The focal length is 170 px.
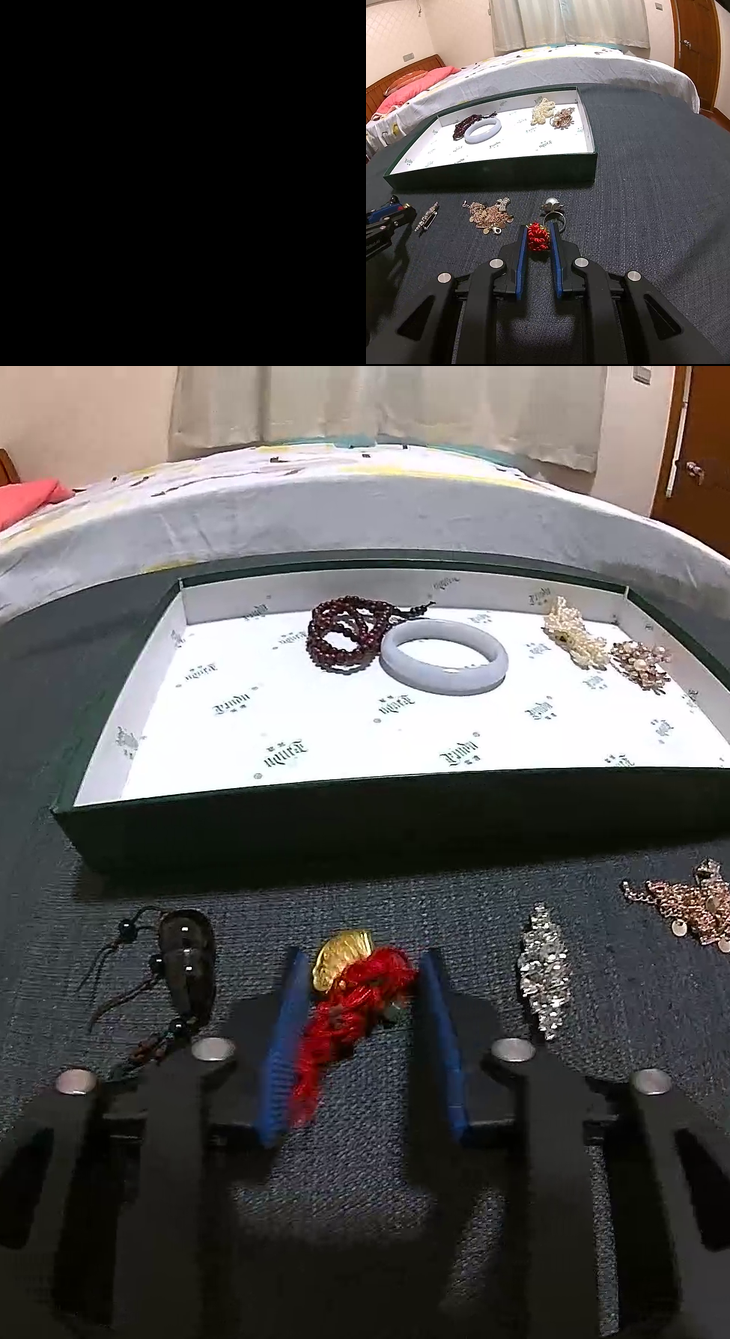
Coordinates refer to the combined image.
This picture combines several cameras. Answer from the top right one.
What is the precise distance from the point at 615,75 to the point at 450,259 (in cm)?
56.6

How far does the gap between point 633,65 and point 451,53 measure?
2274mm

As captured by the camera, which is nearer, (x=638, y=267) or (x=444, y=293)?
(x=444, y=293)

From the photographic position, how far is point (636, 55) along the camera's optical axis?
1299 mm

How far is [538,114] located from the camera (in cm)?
27.1

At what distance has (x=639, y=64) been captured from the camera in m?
0.374

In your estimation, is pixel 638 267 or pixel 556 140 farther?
pixel 556 140

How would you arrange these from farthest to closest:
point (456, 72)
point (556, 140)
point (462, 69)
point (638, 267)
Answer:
point (462, 69) → point (456, 72) → point (556, 140) → point (638, 267)

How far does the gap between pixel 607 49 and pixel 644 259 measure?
5.063ft

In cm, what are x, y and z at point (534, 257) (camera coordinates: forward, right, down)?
(12.5, -1.0, 5.8)

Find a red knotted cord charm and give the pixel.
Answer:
(536, 239)

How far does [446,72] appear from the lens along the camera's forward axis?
1167 mm

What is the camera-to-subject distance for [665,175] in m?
0.162

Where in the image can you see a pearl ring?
(553, 207)

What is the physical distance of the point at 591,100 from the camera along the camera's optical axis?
335 millimetres

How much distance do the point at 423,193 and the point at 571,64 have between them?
0.497 meters

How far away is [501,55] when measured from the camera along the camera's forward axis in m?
1.508

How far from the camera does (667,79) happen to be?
0.371 meters

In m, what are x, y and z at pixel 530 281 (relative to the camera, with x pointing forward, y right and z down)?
(0.111, -0.012, 0.073)
